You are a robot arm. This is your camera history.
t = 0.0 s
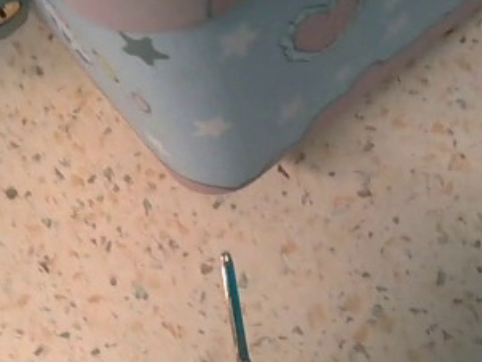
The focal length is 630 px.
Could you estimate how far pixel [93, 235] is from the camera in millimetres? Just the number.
167
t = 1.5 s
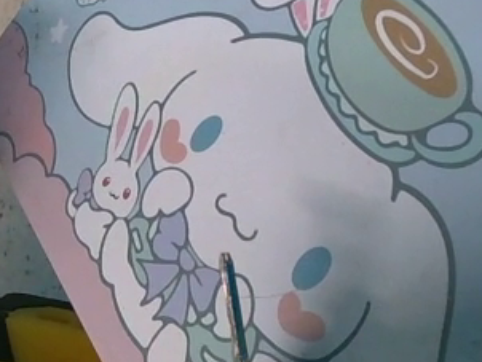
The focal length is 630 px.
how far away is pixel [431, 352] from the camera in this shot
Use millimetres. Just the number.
88
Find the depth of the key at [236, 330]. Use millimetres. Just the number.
102
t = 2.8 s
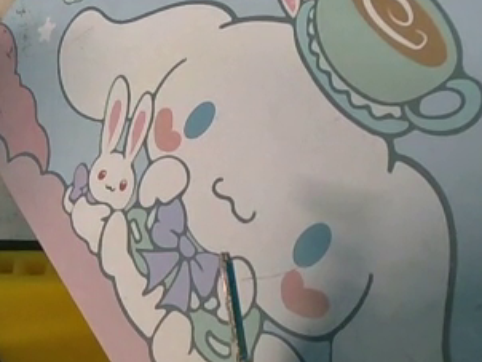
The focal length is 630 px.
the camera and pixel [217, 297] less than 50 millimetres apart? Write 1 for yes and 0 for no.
0
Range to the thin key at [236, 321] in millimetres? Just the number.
101
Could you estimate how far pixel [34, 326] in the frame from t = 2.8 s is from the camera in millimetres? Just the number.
187
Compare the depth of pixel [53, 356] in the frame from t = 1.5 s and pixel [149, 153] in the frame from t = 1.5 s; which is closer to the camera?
pixel [149, 153] in the frame from t = 1.5 s
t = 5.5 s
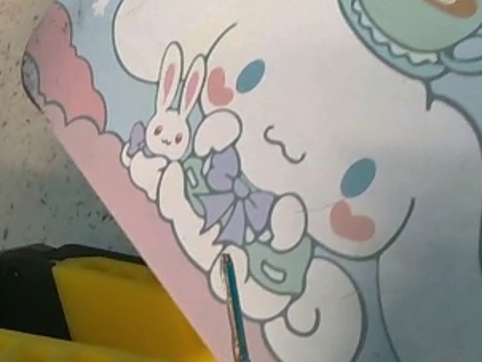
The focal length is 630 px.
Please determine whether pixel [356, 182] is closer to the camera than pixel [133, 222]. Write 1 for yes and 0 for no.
1
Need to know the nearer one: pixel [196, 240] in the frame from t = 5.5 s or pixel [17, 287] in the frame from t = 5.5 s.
pixel [196, 240] in the frame from t = 5.5 s
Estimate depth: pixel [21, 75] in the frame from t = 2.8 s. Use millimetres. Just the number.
156
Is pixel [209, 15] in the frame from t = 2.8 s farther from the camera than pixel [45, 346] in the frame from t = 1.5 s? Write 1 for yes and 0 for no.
0
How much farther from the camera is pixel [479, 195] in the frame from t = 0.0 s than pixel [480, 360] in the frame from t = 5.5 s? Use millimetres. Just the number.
45
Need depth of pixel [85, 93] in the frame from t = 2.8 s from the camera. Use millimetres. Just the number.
140
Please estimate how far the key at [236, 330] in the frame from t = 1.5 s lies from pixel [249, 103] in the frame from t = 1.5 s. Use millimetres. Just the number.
42
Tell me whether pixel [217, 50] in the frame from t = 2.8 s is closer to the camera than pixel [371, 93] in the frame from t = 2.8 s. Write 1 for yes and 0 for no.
0
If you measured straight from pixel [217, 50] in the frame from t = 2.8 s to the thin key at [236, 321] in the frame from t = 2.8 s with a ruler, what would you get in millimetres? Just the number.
52
